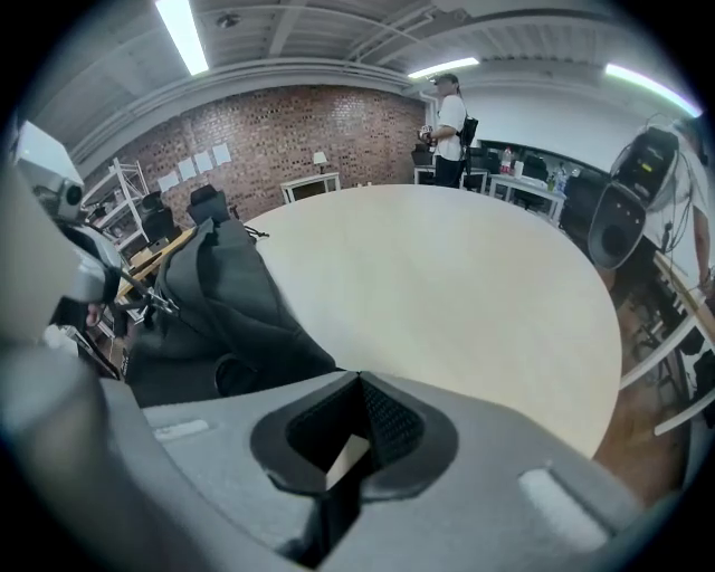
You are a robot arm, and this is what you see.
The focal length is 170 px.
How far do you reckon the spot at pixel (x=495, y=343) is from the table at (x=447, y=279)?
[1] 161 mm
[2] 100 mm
2

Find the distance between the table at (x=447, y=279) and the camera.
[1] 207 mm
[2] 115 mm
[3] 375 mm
1

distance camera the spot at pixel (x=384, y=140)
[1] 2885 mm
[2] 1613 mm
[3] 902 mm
1

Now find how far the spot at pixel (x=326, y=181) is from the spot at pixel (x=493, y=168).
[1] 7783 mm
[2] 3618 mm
2

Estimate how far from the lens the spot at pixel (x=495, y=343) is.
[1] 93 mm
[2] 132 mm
2

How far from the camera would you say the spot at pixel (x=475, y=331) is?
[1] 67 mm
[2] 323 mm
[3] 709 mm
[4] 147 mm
4

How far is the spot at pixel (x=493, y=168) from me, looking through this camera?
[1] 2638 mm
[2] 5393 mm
1

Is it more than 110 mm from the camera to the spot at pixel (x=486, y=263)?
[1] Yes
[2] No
1

